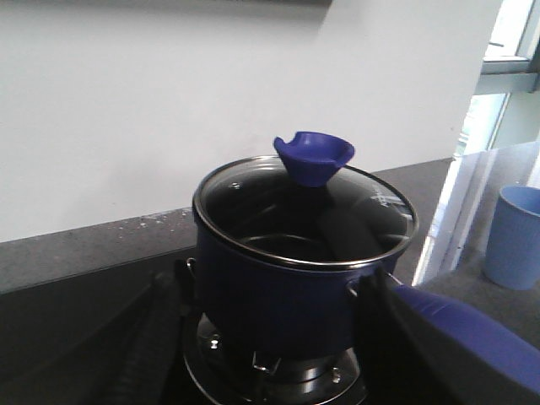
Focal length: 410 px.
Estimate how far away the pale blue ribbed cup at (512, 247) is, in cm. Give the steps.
True span ≈ 12.2 cm
Edge pixels: (512, 186), (512, 288)
Span in the image = 288 − 186 = 102 px
Depth = focal length × true span / span in the image = 410 × 12.2 / 102 = 49.0 cm
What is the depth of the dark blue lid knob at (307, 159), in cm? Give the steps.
True span ≈ 4.9 cm
Edge pixels: (281, 159), (350, 159)
Span in the image = 350 − 281 = 69 px
Depth = focal length × true span / span in the image = 410 × 4.9 / 69 = 29.1 cm
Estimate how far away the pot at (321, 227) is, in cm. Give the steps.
True span ≈ 15.1 cm
Edge pixels: (233, 340), (334, 158)
Span in the image = √((334 − 233)² + (340 − 158)²) = 208 px
Depth = focal length × true span / span in the image = 410 × 15.1 / 208 = 29.8 cm
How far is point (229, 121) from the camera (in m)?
0.572
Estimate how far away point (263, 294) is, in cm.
27.5
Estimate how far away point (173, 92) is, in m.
0.512
